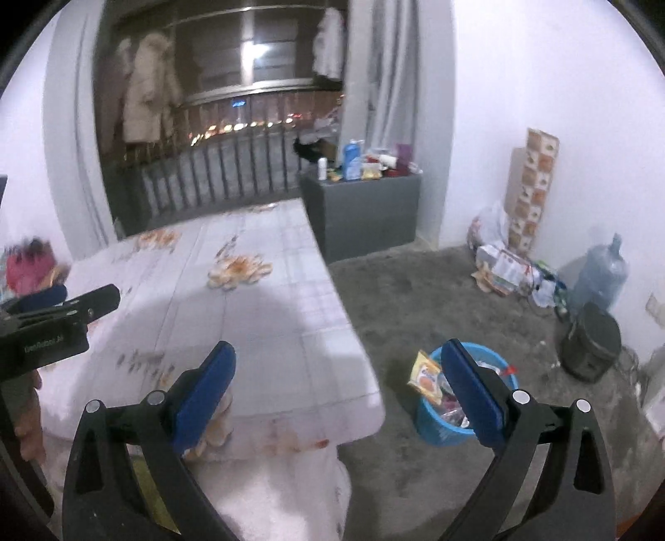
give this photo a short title cluttered room with a balcony at night
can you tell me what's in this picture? a gripper with blue-padded fingers is held up in a white-walled room with a big surface under a floral checked cover, a blue bin full of trash on a grey floor, and coats hanging by a railing with city lights beyond.
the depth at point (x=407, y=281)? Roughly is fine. 112 cm.
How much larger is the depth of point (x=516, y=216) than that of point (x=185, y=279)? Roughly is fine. 83 cm.
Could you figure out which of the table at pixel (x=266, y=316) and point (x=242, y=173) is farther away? Point (x=242, y=173).
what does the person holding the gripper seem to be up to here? tidying up a room, maybe
